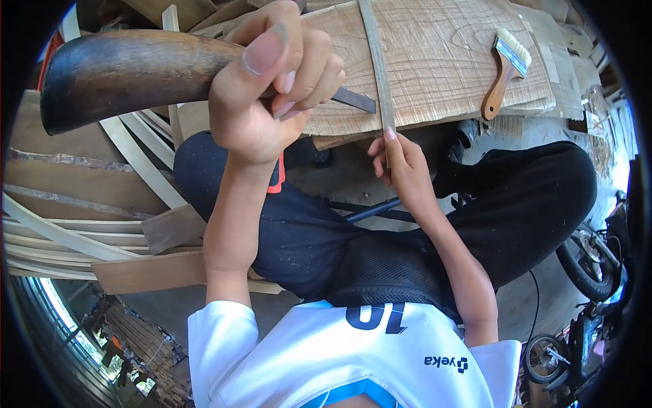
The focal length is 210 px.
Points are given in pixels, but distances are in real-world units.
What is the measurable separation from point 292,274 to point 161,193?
569 millimetres

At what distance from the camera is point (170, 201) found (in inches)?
23.56

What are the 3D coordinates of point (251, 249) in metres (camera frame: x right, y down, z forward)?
(-0.102, 0.058, 0.278)

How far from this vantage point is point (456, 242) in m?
0.231

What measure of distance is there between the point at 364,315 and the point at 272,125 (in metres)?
0.227

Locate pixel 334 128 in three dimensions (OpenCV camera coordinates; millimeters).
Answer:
(15, -111, 277)

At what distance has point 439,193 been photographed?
524mm

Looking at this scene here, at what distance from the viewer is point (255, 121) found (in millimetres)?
97

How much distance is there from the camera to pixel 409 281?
10.55 inches

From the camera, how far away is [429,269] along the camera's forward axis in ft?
1.017

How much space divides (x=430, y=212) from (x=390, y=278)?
0.361ft

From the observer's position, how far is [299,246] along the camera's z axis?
32.3 cm

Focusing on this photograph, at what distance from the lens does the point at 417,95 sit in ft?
0.784

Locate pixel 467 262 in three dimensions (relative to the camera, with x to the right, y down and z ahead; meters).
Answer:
(0.194, 0.073, 0.228)

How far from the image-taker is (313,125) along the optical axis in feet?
0.917
